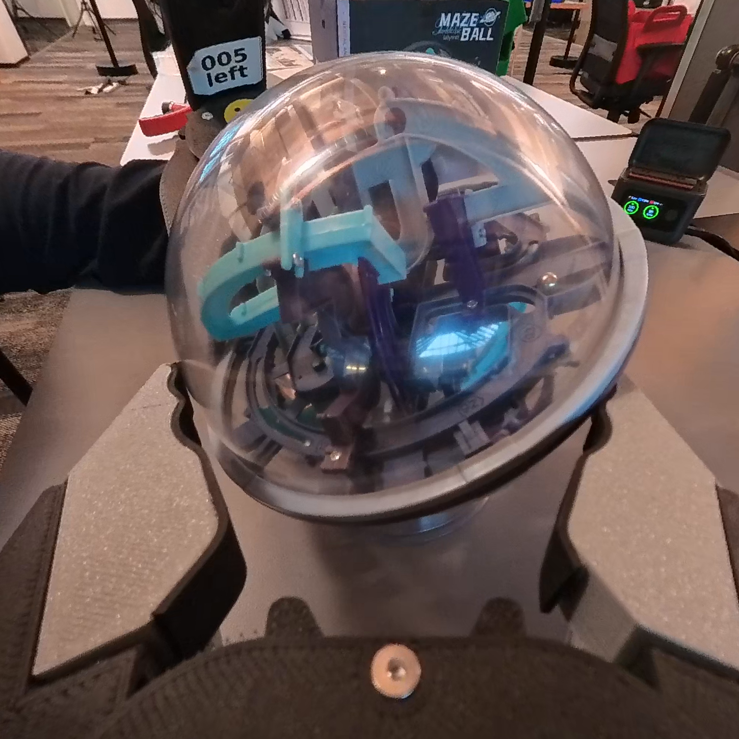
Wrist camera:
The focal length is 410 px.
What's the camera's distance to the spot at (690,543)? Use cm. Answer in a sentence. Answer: It's roughly 6.5 centimetres from the lens.
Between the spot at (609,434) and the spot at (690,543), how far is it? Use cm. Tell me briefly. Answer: Estimated: 2.9 centimetres.
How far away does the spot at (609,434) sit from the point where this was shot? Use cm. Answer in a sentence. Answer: The camera is 9.0 centimetres from the spot at (609,434).
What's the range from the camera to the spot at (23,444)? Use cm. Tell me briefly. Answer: Somewhere near 23.8 centimetres.
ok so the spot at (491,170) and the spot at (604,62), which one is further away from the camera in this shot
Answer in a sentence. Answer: It would be the spot at (604,62).
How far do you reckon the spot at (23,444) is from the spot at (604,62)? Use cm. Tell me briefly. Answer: Estimated: 302.6 centimetres.
